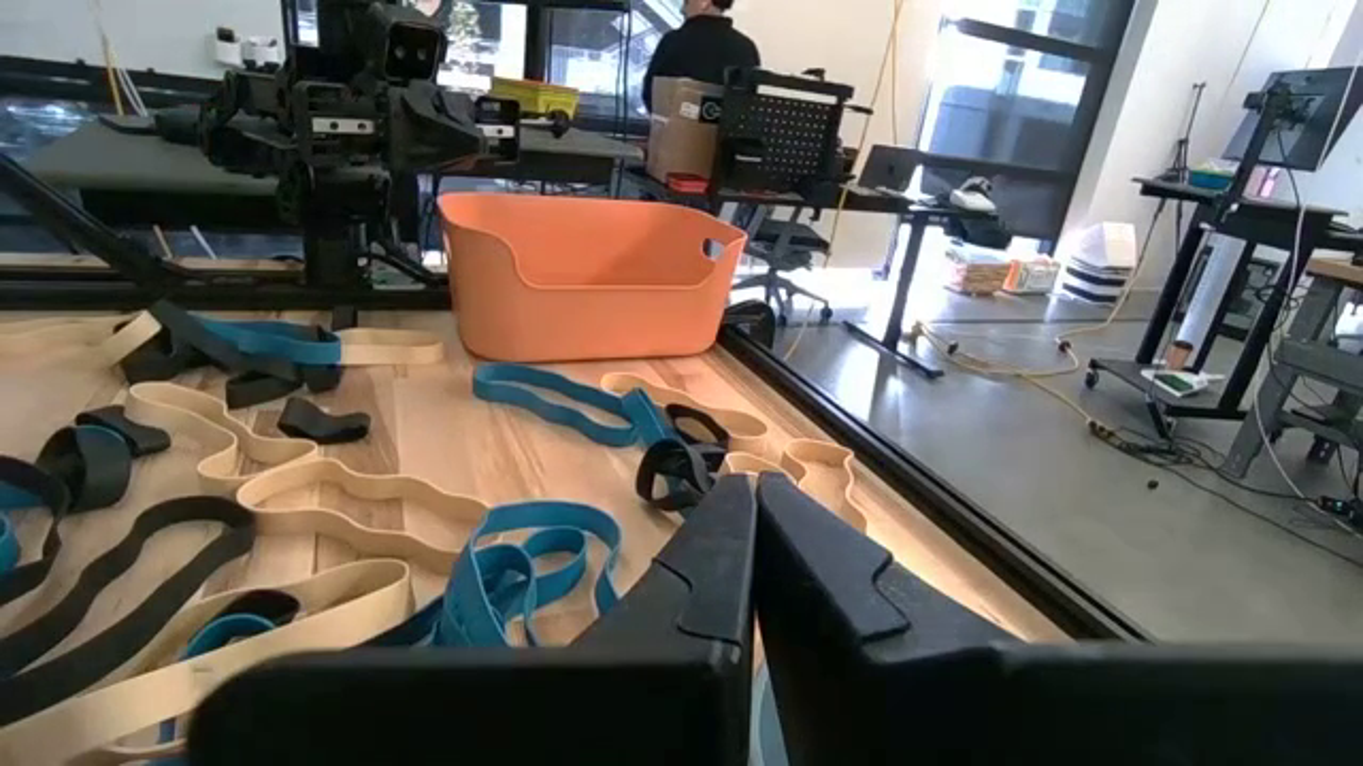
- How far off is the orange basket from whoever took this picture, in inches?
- 30.2 inches
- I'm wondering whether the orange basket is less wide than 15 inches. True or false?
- true
